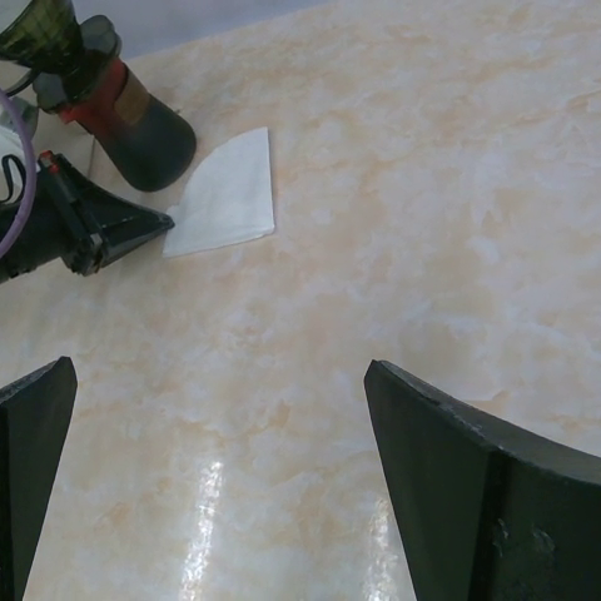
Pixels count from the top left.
Input: Facing the lens head-on, would the olive translucent dripper seen at x=45, y=35 be off to your left or right?
a. right
b. left
Output: a
Input: To approach the dark vessel seen at x=139, y=130 from its side facing toward the gripper, should you come in from the left or right, in the camera's view?
a. right
b. left
Output: a
Input: If a reach ended at the dark vessel seen at x=139, y=130 instead of the olive translucent dripper seen at x=45, y=35, which way must the arm go to fix it, left or right?
a. left
b. right
Output: a
